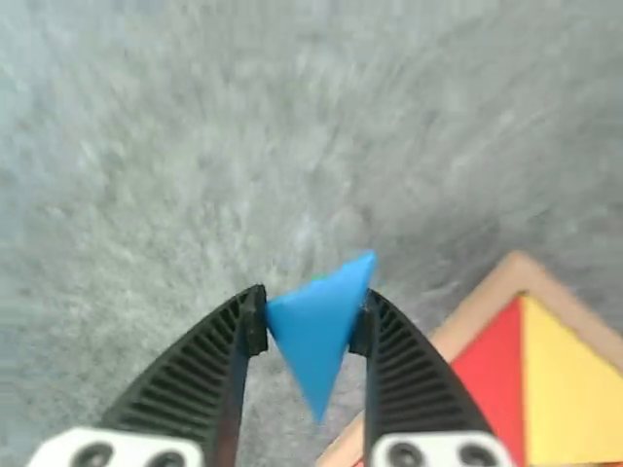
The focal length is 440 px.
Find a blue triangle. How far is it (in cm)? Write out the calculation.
Position in the image: (316, 332)
Endpoints: (266, 310), (348, 339)
Size in pixels = √((348 − 266)² + (339 − 310)²) = 87 px
Real size ≈ 2.4 cm
Depth = focal length × real size ÷ size in pixels = 440 × 2.4 ÷ 87 = 12.1 cm
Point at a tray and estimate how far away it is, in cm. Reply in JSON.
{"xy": [462, 322], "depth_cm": 16.8}
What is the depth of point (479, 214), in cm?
17.2
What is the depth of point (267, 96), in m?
0.17
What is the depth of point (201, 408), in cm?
8.4
